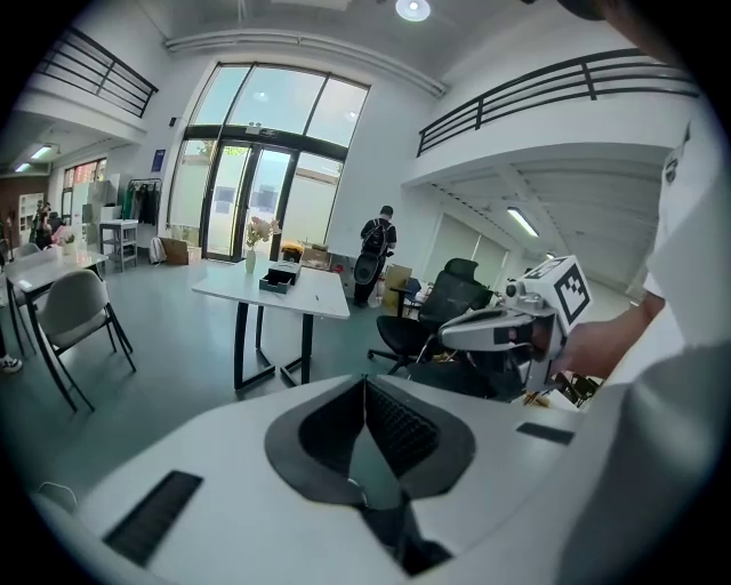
Question: Need depth of the surface at [246, 339] from the camera. (Unit: metres) Roughly is fine. Reply in plain English.
Answer: Maybe 1.4m.

Question: Please report the distance between the lens and the surface at [495, 235]. (Unit: metres) Roughly is fine. Reply in plain English.
Answer: That's 4.3m.

Question: Quick one: the surface at [271, 230] nearer the lens than the surface at [347, 130]? Answer yes or no.
Answer: Yes

